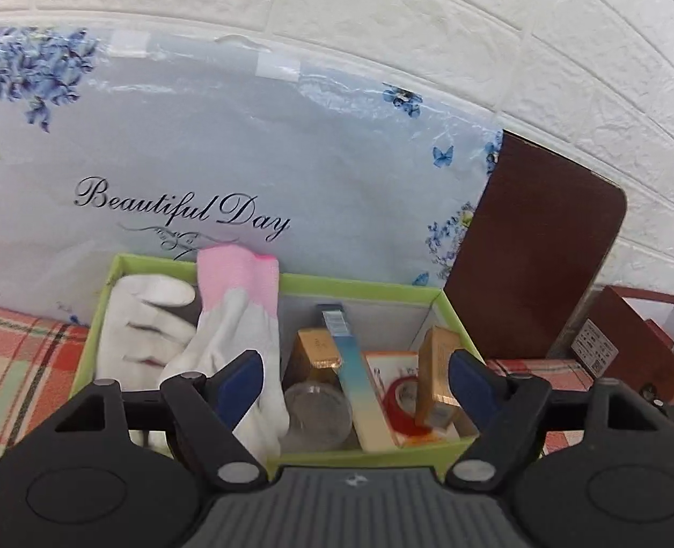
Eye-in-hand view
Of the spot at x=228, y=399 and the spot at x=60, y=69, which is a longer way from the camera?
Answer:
spot at x=60, y=69
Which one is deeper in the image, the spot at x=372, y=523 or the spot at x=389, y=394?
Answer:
spot at x=389, y=394
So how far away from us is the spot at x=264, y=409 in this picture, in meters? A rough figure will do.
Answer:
0.20
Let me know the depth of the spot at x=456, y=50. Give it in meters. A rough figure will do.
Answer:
0.27
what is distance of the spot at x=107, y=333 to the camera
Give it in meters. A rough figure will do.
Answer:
0.21
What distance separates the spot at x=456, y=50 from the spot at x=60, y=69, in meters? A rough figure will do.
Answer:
0.30
